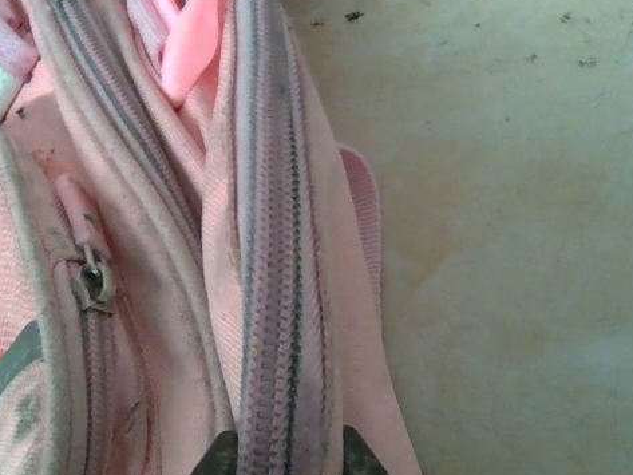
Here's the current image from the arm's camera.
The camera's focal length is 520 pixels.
**What's nearer the camera in this picture, point column 327, row 257 or point column 438, row 95?**
point column 327, row 257

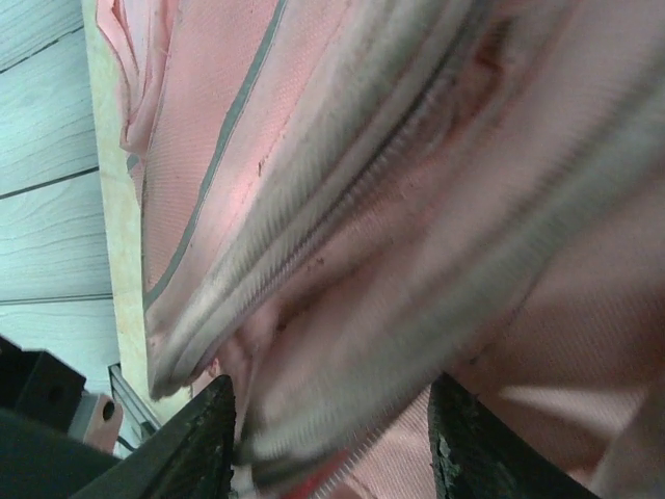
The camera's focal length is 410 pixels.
**What's nearer the camera in this picture, point column 71, row 413 or point column 94, row 69?**
point column 71, row 413

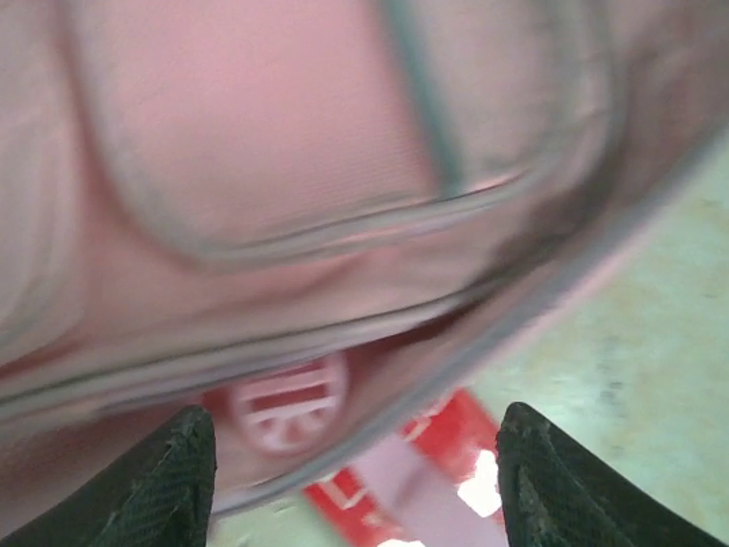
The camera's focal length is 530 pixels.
**What's nearer the camera in this picture, point column 383, row 106 or point column 566, row 380?**
point column 383, row 106

